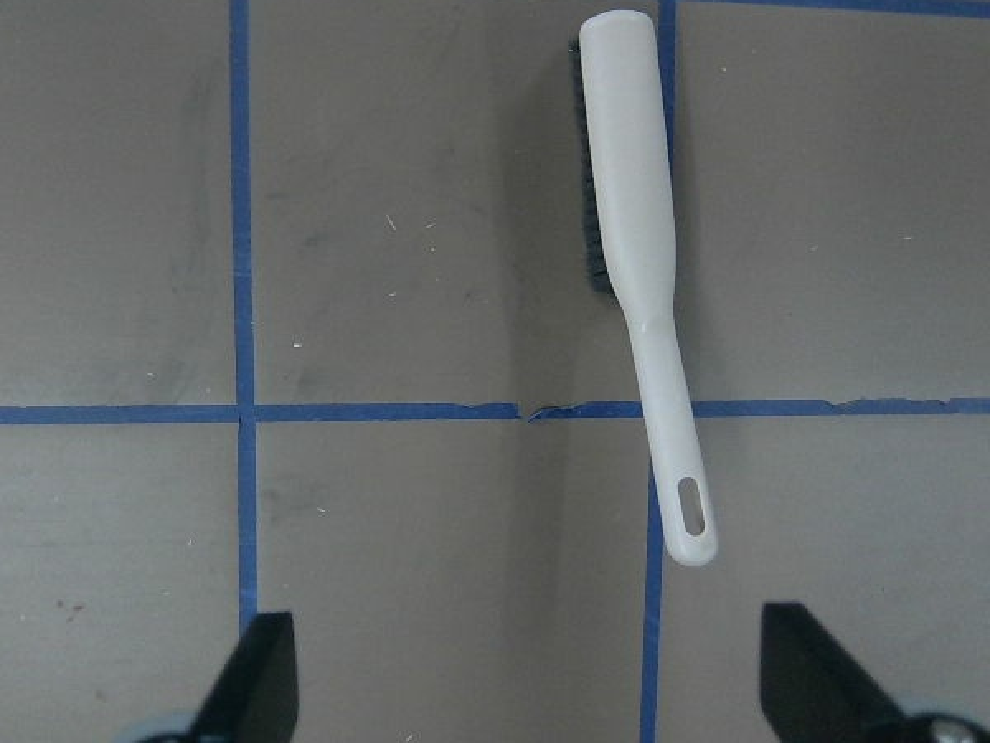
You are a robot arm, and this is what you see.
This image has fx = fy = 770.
how far is the brush @ [629, 218] in front of gripper along the direction its pointing
[inches]
9.3
In the camera on the hand, the brush @ [629, 218] is how much up or down from the gripper center line? [inches]
3.9 up
So is the brush @ [629, 218] left of the fingers, or right of them?
right
